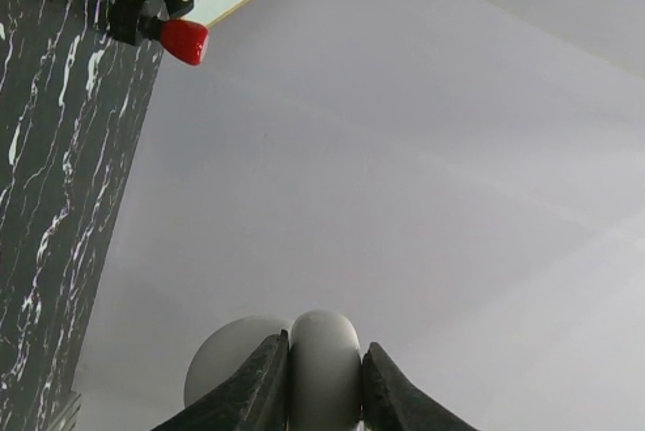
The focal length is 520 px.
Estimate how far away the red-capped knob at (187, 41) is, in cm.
44.4
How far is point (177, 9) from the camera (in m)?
0.53
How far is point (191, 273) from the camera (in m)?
0.73
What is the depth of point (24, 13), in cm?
28.7
